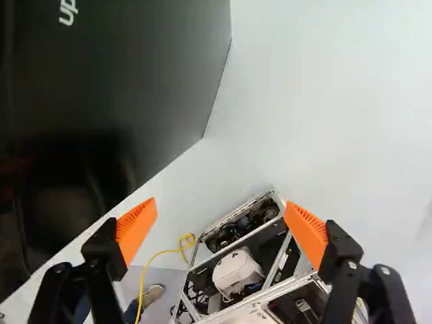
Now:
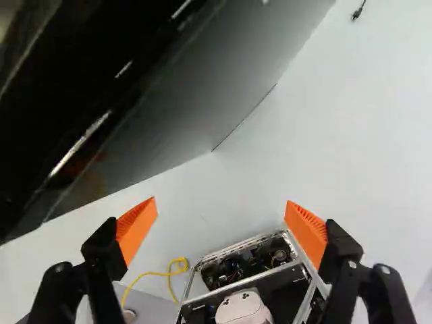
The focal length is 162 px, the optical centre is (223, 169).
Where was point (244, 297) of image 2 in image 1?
[233, 256]
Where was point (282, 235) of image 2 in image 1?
[270, 195]
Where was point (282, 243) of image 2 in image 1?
[271, 203]
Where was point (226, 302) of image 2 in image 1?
[219, 263]
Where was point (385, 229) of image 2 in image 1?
[375, 169]
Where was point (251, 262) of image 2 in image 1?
[246, 225]
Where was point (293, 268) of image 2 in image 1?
[275, 224]
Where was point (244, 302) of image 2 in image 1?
[233, 260]
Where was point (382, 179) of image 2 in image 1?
[365, 118]
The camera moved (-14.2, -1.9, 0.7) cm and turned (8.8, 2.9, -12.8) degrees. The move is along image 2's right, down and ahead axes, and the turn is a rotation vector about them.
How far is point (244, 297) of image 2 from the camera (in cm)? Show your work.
Match in image 1: (233, 256)
Lens distortion: small
Corrected for the turn = (233, 256) rotated by (-8.8, -2.9, 12.8) degrees = (201, 290)
Parallax in x = 201 - 244 = -43 px
Pixels from centre = 201 - 223 = -22 px
Depth = (focal length * move right - pixels from centre * move ahead) / parallax = (162 * (-14.2) - (-22) * 0.7) / (-43) = (-2300.4 - (-15.4)) / (-43) = -2285 / (-43) = 53.1 cm
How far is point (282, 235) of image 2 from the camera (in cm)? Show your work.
Match in image 1: (270, 195)
Lens distortion: small
Corrected for the turn = (270, 195) rotated by (-8.8, -2.9, 12.8) degrees = (253, 230)
Parallax in x = 253 - 282 = -29 px
Pixels from centre = 253 - 223 = 30 px
Depth = (focal length * move right - pixels from centre * move ahead) / parallax = (162 * (-14.2) - 30 * 0.7) / (-29) = (-2300.4 - 21) / (-29) = -2321.4 / (-29) = 80.0 cm
